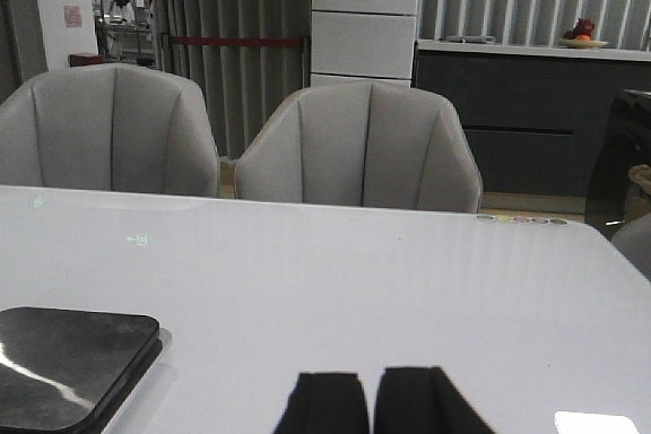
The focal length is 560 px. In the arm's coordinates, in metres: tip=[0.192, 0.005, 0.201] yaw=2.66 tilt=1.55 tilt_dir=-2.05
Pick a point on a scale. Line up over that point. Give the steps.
Scale: pixel (71, 364)
Spot straight below the gripper: (372, 410)
Gap right in the image ≈ -0.204 m
Gap up in the image ≈ 0.237 m
Image right, in the arm's axes = (cos(yaw), sin(yaw)) = (cos(2.66), sin(2.66)) = (-0.886, 0.463)
Image up, in the arm's axes = (-sin(yaw), cos(yaw)) = (-0.463, -0.886)
Move = gap right × image right + gap up × image up = -0.204 × (-0.886, 0.463) + 0.237 × (-0.463, -0.886) = (0.071, -0.304) m
Target = tip + move = (0.192, 0.005) + (0.071, -0.304) = (0.263, -0.299) m
Length of the move = √(0.071² + (-0.304)²) = 0.312 m
Lined up to begin with (within 0.02 m)? 0.312 ≥ 0.02, so no
